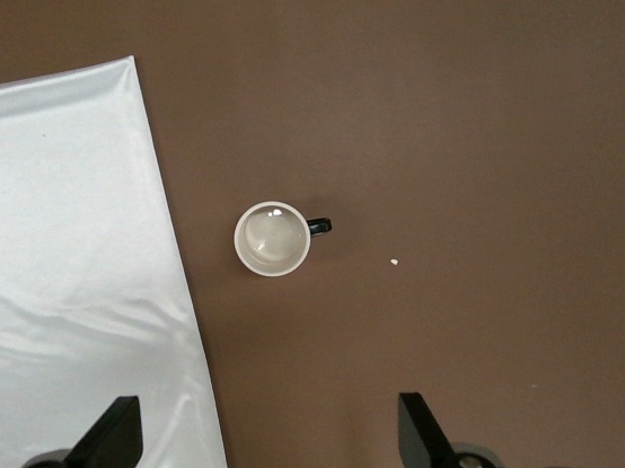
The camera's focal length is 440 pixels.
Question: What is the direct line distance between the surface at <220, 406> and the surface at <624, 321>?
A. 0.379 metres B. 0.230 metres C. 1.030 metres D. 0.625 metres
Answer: D.

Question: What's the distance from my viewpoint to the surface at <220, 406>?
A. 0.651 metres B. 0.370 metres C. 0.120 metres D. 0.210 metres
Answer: A.

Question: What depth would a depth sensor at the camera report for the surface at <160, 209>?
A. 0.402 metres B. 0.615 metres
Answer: B.

